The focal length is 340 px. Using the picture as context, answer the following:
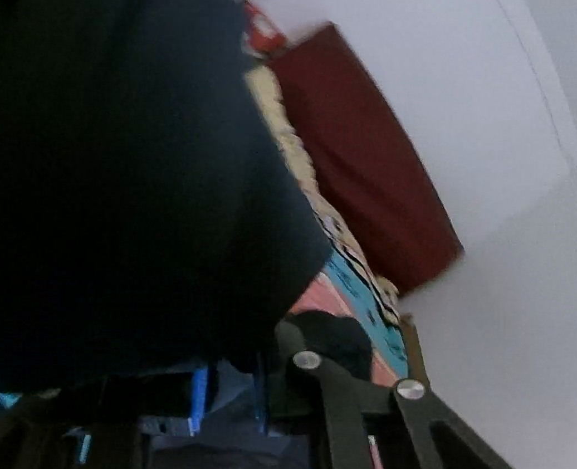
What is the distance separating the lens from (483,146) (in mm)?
1646

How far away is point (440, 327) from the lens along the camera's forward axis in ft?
5.281

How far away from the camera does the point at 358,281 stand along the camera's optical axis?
1.463 meters

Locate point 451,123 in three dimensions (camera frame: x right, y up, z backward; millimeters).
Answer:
(891, 560, -1615)

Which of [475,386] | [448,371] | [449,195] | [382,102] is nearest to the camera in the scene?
[475,386]

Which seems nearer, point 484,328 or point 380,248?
point 484,328

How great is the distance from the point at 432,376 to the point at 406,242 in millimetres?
724

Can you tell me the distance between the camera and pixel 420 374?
143.2 centimetres

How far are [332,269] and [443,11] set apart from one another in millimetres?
1412

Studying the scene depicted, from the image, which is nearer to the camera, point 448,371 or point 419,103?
point 448,371

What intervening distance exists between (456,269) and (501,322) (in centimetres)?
54.7

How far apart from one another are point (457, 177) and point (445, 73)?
0.565 m

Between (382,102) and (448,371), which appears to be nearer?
(448,371)

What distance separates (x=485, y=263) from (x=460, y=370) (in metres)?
0.687

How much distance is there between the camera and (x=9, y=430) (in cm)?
4.1

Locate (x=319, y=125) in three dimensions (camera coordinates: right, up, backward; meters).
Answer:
(0.153, 0.498, -1.528)

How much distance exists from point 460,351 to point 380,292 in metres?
0.521

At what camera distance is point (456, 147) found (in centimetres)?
166.6

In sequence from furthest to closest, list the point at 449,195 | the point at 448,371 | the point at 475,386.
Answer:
the point at 449,195 → the point at 448,371 → the point at 475,386

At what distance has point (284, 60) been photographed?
4.658 ft

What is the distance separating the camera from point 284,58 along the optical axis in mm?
1417

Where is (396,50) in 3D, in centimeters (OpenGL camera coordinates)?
(57.8, 89.1, -147.8)

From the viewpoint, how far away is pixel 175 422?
6.2 centimetres
